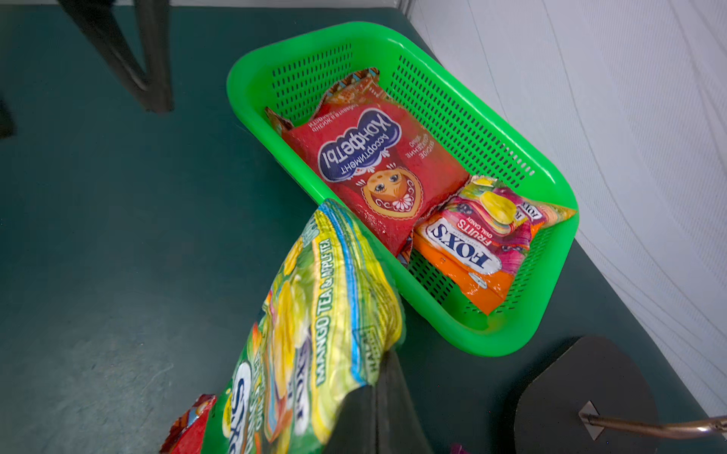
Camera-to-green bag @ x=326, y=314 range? 8.9cm
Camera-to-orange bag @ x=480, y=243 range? 29.4cm
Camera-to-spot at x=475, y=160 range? 37.0cm
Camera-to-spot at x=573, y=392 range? 29.8cm
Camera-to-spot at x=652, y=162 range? 34.0cm
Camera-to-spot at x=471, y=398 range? 28.3cm
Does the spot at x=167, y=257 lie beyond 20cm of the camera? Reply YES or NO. YES
